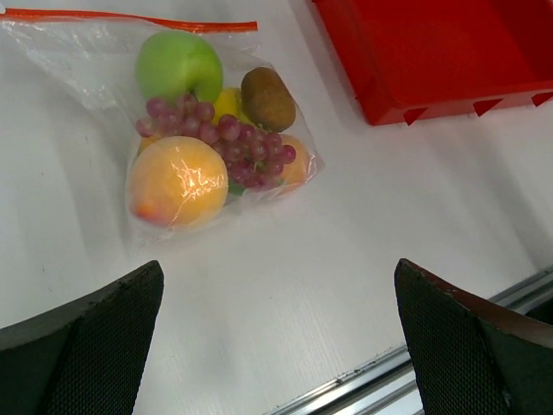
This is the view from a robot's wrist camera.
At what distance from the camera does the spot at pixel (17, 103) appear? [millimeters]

394 millimeters

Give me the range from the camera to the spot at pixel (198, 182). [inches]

12.0 inches

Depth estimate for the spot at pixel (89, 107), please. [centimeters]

41.1 centimeters

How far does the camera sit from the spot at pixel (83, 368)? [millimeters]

89 millimeters

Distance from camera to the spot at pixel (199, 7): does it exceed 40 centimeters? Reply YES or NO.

YES

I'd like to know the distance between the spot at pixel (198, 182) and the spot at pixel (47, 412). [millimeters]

237 millimeters

